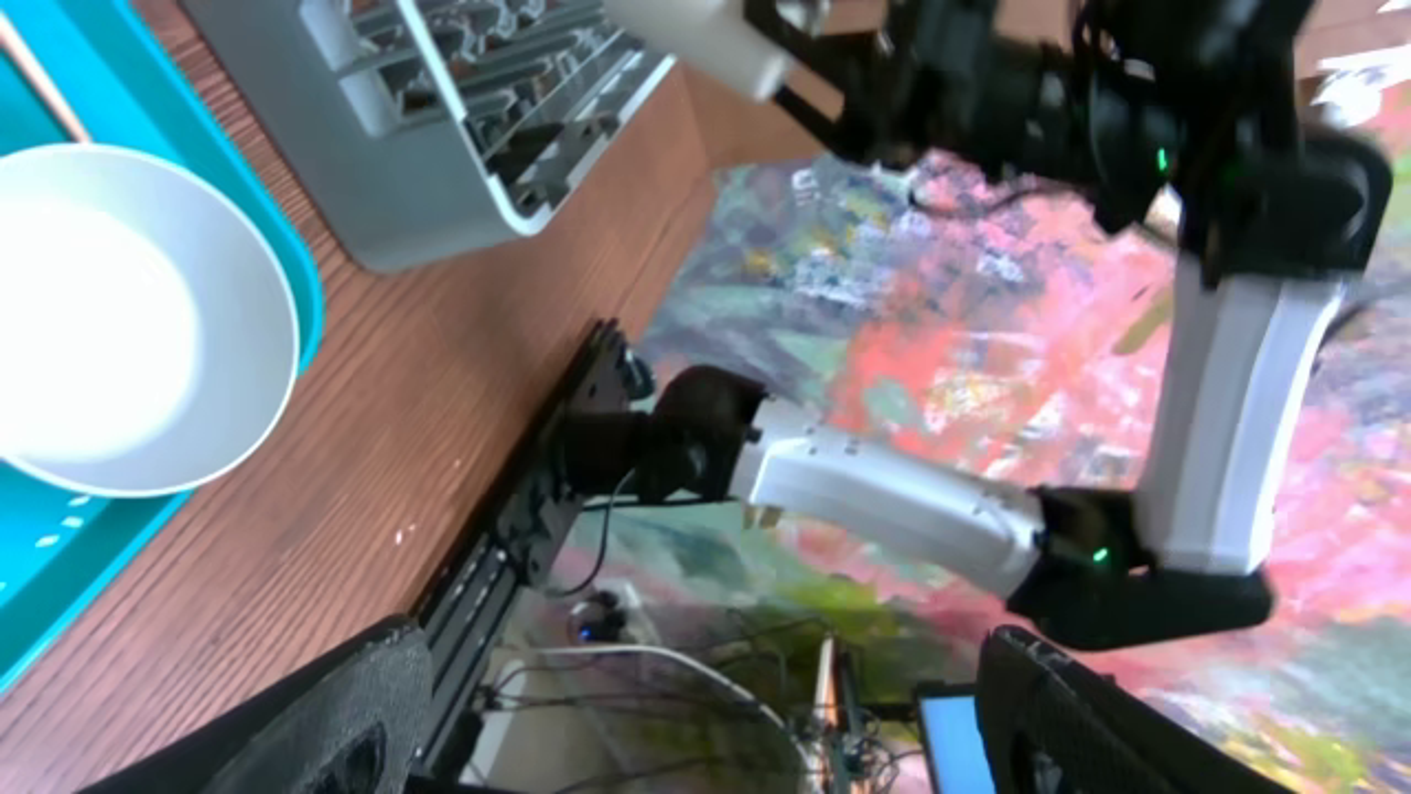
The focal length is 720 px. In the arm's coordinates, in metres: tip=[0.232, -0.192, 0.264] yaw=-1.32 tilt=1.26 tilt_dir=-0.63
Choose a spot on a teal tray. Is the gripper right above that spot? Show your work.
Teal tray: at (76, 537)
Where the gripper would land: left of the picture
Gap right in the picture ≈ 0.067 m
Gap up in the picture ≈ 0.014 m
Picture right, in the arm's axes = (cos(yaw), sin(yaw)) = (cos(-1.32), sin(-1.32)) = (0.248, -0.969)
Picture up, in the arm's axes = (-sin(yaw), cos(yaw)) = (0.969, 0.248)
Move = gap right × picture right + gap up × picture up = 0.067 × (0.248, -0.969) + 0.014 × (0.969, 0.248) = (0.030, -0.061) m
Target = tip + move = (0.232, -0.192) + (0.030, -0.061) = (0.262, -0.253) m
Distance to move = √(0.030² + (-0.061)²) = 0.068 m
Lined up (within 0.02 m)? 0.068 ≥ 0.02, so no
